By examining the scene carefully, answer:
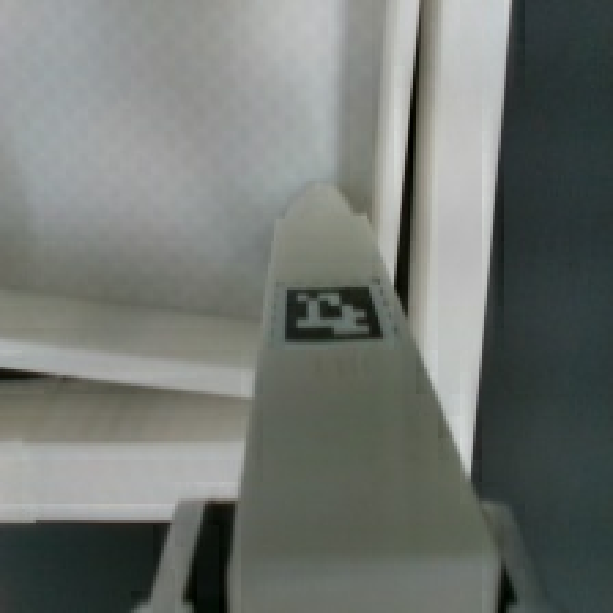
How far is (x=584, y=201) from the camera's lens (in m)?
0.17

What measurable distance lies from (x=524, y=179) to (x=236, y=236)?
114 millimetres

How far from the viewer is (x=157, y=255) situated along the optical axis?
17.7 cm

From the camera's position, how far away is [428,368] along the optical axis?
0.15 meters

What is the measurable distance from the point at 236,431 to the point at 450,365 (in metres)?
0.08

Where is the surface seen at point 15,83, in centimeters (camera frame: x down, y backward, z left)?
(-4.7, -16.4, 11.2)

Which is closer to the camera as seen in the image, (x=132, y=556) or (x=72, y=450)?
(x=72, y=450)

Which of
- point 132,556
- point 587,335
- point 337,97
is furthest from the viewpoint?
point 132,556

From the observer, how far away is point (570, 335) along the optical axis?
18.4 centimetres

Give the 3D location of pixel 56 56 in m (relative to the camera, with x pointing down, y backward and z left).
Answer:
(-0.052, -0.162, 0.095)

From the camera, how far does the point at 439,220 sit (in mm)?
144

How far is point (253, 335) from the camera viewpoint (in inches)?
6.90

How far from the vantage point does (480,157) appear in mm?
139

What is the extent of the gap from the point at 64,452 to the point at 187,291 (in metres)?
0.06

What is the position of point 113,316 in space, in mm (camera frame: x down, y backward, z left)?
(3, -176, 80)

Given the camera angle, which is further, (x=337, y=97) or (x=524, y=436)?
(x=524, y=436)

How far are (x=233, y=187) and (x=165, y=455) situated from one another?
0.06 m

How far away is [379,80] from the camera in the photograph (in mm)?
162

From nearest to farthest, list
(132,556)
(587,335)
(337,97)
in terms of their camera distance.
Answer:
1. (337,97)
2. (587,335)
3. (132,556)

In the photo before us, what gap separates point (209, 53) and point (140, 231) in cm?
5.0

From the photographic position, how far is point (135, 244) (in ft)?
0.58

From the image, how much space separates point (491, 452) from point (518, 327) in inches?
1.39

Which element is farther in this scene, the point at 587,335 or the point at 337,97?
the point at 587,335
